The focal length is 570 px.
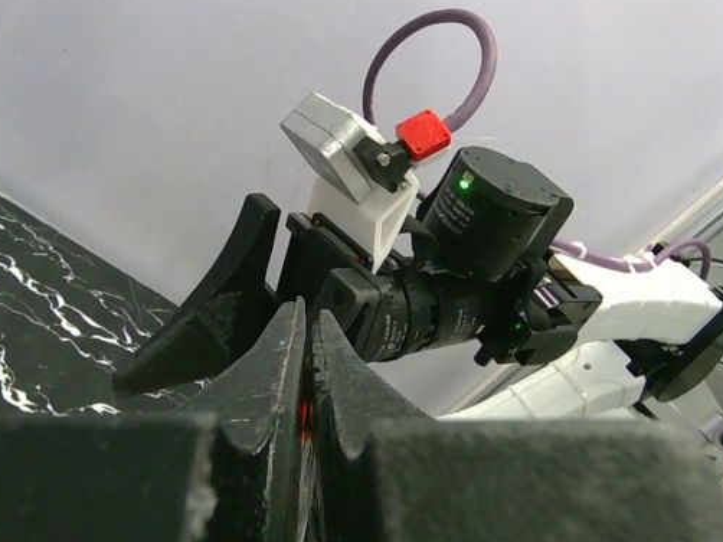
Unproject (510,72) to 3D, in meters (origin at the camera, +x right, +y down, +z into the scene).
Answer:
(0.173, -0.231, 0.662)

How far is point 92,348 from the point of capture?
0.499m

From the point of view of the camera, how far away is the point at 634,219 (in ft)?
2.613

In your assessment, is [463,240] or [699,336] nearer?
[463,240]

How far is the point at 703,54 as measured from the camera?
700 millimetres

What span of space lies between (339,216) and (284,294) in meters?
0.054

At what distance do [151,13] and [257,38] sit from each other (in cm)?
11.1

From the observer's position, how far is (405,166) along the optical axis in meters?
0.243

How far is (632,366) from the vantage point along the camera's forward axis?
523 mm

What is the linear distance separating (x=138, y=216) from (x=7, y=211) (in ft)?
0.477

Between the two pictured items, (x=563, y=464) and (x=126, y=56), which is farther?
(x=126, y=56)

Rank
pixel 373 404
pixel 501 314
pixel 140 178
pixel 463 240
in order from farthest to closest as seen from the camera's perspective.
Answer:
pixel 140 178 → pixel 501 314 → pixel 463 240 → pixel 373 404

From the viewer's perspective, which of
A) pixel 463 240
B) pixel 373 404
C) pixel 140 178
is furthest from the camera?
pixel 140 178

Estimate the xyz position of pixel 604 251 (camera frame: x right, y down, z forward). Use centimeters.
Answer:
(33.6, -2.8, 81.3)

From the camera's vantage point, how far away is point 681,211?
2.641 ft

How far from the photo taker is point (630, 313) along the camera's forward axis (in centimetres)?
42.2

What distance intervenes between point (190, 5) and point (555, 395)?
1.709 ft

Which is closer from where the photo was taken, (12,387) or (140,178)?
(12,387)

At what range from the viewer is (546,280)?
1.196ft

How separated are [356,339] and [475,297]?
0.329 feet

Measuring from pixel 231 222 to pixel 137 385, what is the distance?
1.381 feet

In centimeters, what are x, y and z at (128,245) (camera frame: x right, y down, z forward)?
(-28.5, -3.1, 66.8)

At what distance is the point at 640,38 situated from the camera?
67.3 cm
